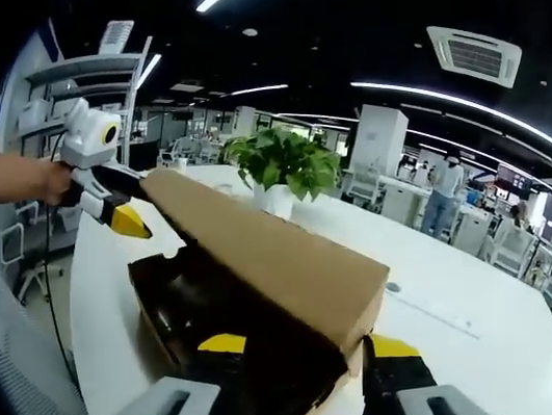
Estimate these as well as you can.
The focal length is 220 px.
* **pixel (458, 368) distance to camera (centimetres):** 18.7
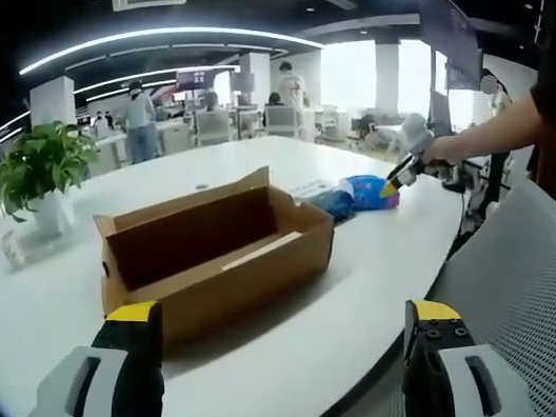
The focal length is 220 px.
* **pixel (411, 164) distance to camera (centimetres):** 40.4
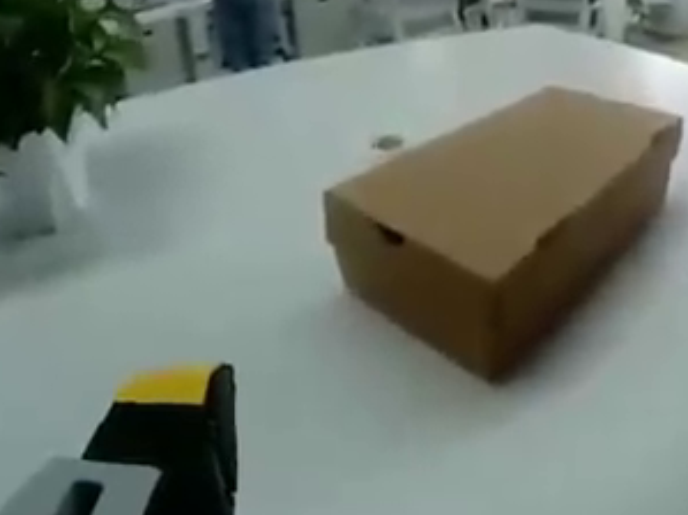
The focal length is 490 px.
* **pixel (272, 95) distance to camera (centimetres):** 86.6
